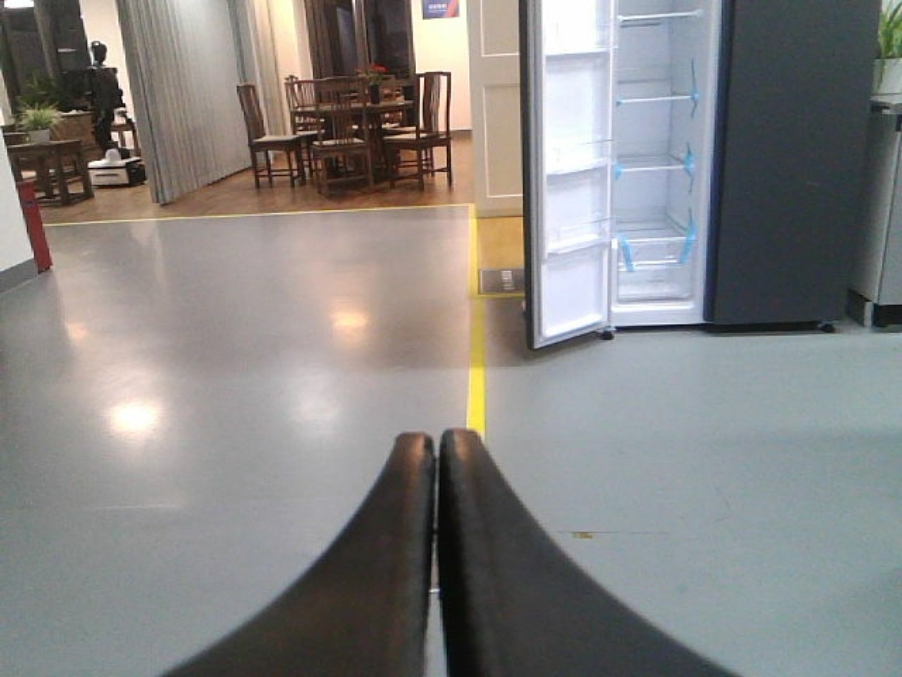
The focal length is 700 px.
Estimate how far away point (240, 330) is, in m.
3.056
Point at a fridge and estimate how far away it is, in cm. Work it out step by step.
Position in the image: (694, 127)
Edge pixels: (524, 174), (859, 174)
Size in pixels = 859 - 524 = 335 px
Real size: about 117.6 cm
Distance = focal length * real size / size in pixels = 700 * 117.6 / 335 = 245.7 cm
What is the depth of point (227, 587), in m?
1.485
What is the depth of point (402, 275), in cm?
371.1
